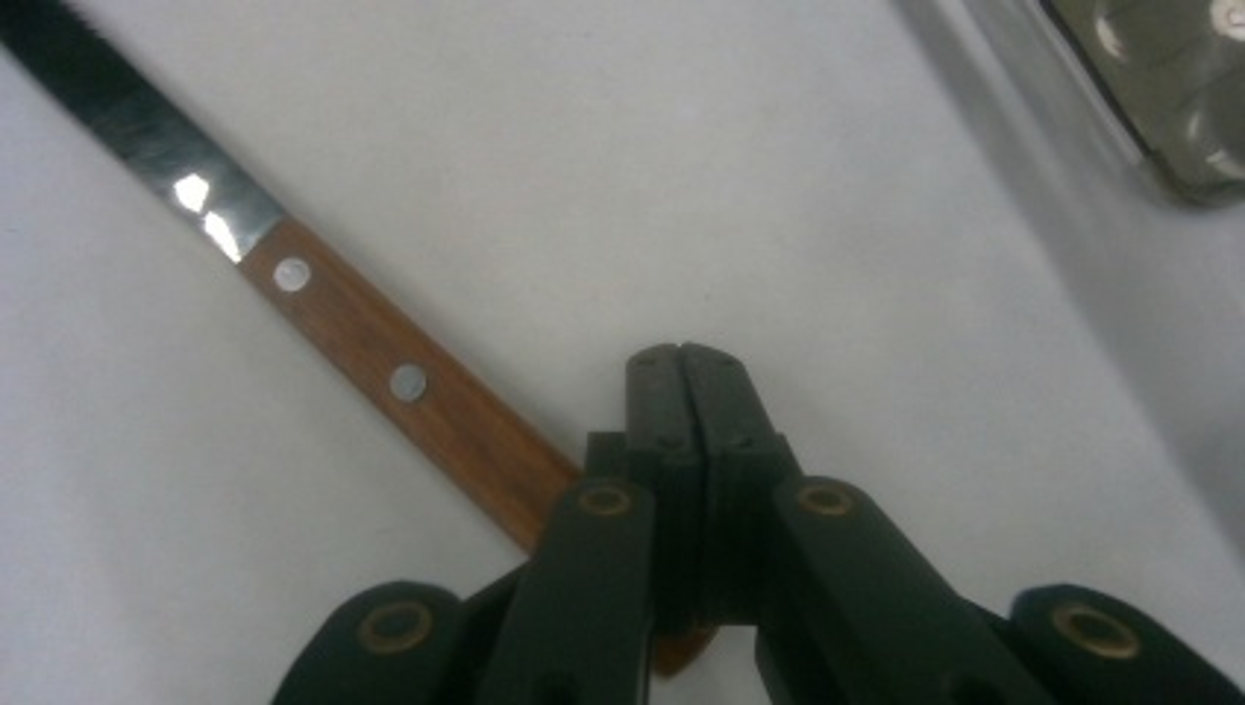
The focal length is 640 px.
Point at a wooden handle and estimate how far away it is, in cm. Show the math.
Position in the image: (468, 433)
Opposite edges: (383, 409), (440, 346)
Apparent size = sqrt((440 - 383)^2 + (409 - 346)^2) = 85 px
Actual size: about 1.4 cm
Distance from the camera = focal length * actual size / apparent size = 640 * 1.4 / 85 = 10.5 cm
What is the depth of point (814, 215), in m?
0.117
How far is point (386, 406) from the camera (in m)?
0.106
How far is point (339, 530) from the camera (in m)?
0.112
